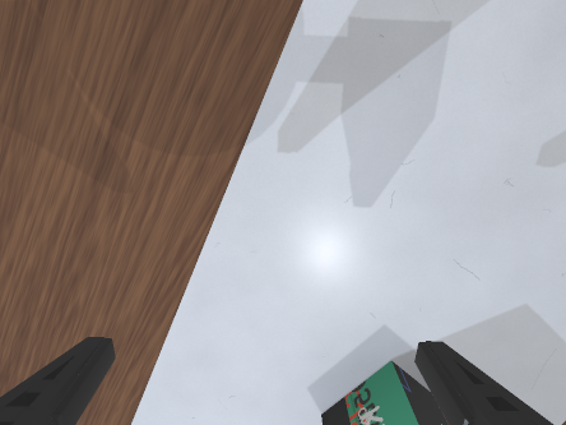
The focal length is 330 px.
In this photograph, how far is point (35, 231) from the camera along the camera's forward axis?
0.141 metres

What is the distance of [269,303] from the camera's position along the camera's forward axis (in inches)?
5.90

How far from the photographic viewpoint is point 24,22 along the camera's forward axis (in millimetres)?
117

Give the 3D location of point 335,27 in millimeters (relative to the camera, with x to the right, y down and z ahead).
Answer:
(18, -63, 116)

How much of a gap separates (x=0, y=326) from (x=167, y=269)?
92 mm

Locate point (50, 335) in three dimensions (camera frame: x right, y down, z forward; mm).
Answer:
(-115, 61, 158)

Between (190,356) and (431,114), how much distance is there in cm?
15.1

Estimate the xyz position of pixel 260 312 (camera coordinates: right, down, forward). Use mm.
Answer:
(-10, 46, 151)

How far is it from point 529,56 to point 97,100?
157mm

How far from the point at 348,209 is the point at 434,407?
0.335 feet

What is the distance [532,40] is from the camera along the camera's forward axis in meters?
0.118

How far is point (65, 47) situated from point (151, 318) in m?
0.117

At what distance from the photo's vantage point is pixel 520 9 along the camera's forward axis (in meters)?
0.115

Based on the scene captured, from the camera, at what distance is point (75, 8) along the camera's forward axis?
0.379 ft

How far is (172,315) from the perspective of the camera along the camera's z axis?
6.08 inches

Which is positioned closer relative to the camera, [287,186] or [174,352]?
[287,186]

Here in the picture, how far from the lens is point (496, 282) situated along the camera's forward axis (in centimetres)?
14.7

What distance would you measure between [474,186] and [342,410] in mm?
121

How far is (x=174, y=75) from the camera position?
12.2cm
